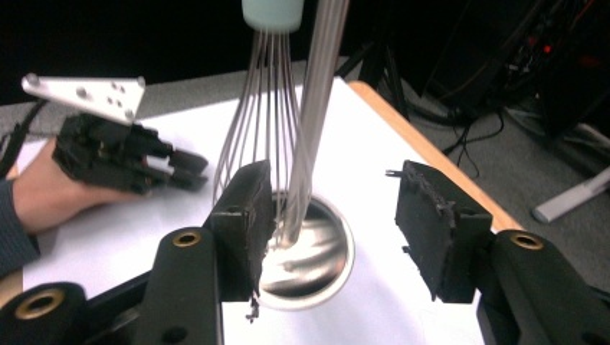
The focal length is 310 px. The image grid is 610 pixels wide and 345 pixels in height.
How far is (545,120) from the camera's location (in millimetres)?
1513

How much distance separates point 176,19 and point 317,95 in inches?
48.07

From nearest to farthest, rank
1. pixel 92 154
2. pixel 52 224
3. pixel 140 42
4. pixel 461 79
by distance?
pixel 92 154 → pixel 52 224 → pixel 140 42 → pixel 461 79

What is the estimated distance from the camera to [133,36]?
1.151 meters

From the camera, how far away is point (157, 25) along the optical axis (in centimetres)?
116.4

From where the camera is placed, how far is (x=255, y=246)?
0.081 m

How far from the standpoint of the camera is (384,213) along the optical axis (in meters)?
0.401

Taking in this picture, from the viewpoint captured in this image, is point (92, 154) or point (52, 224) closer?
point (92, 154)

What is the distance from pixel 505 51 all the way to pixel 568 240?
0.799 metres

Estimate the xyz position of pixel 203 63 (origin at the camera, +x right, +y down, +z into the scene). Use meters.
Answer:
(-0.440, -0.481, 1.369)

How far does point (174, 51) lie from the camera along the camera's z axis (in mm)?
1270

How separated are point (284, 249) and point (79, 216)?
229 mm

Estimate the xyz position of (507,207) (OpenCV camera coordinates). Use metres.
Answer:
(0.847, 0.144, 1.291)

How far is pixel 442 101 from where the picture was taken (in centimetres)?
163.1

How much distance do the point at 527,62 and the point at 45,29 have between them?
1.993 m

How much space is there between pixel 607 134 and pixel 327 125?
1906 millimetres

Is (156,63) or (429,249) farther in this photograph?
(156,63)

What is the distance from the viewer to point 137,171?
29.8 cm

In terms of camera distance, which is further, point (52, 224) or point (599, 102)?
point (599, 102)

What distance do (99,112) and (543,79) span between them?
2.107m

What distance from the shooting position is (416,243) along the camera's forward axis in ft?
0.297

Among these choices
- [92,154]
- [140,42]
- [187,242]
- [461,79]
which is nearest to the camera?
[187,242]

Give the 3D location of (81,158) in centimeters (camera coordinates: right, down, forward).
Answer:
(-19.2, -1.2, 26.8)
